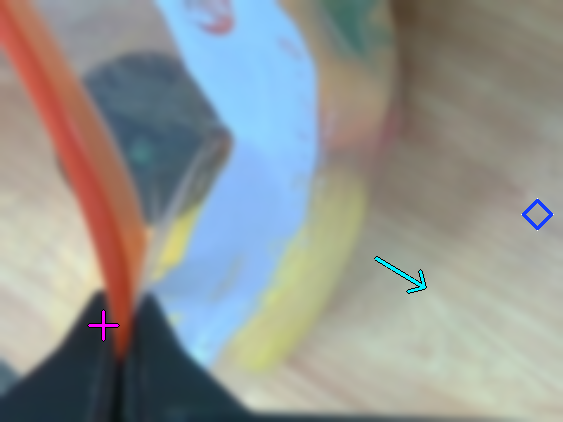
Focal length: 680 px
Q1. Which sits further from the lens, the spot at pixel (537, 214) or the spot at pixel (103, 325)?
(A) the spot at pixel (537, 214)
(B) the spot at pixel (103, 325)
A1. (A) the spot at pixel (537, 214)

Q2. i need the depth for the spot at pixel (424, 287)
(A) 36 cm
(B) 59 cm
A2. (A) 36 cm

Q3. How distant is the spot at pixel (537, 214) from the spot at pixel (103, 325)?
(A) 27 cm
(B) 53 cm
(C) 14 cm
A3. (A) 27 cm

